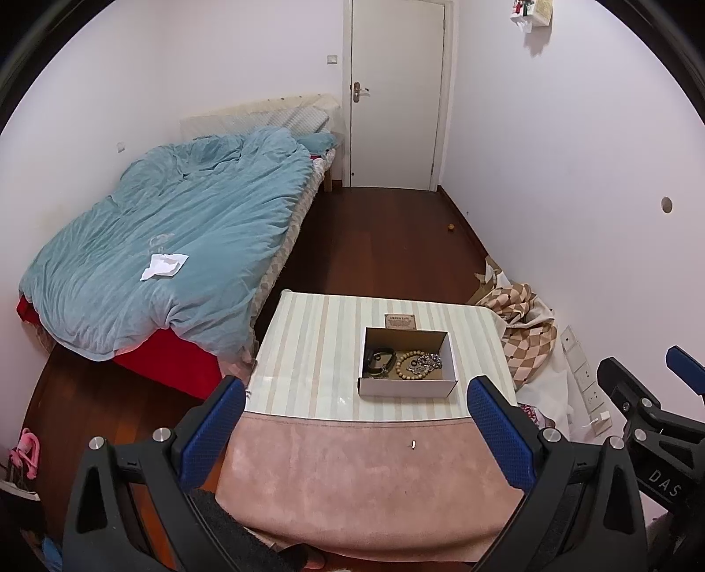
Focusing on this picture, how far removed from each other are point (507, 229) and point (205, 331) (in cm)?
146.8

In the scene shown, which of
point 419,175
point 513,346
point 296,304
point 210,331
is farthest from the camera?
point 419,175

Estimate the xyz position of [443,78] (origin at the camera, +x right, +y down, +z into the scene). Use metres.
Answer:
(0.771, -1.890, 1.651)

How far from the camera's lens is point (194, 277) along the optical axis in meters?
0.524

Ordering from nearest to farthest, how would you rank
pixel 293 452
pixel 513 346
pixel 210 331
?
pixel 293 452, pixel 210 331, pixel 513 346

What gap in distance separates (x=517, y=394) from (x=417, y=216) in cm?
160.0

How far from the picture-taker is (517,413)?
0.076 m

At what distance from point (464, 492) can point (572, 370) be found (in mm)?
747

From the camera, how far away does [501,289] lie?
985 millimetres

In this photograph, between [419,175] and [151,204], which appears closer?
[151,204]

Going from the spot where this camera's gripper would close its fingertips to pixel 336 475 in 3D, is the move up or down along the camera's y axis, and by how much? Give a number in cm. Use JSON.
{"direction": "down", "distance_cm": 26.3}

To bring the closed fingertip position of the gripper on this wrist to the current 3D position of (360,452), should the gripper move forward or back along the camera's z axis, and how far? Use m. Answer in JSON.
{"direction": "forward", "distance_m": 0.288}

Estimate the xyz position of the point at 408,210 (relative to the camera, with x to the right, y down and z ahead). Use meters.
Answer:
(0.453, -0.735, 2.132)

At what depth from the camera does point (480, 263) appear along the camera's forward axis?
160.1 cm

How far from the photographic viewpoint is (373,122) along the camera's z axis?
79.10 inches

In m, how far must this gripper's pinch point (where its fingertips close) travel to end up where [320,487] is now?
0.371

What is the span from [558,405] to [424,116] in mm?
2346

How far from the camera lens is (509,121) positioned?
1.063 metres

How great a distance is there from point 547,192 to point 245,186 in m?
1.300

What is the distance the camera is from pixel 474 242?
5.647 feet

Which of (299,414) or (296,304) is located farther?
(296,304)

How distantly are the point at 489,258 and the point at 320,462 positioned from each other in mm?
1207

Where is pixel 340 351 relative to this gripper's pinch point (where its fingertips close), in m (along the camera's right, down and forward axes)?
(-0.028, 0.080, 0.449)

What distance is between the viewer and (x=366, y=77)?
5.597 ft

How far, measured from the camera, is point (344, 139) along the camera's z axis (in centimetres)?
210.4

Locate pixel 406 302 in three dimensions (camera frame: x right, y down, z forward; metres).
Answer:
(0.134, 0.010, 0.691)
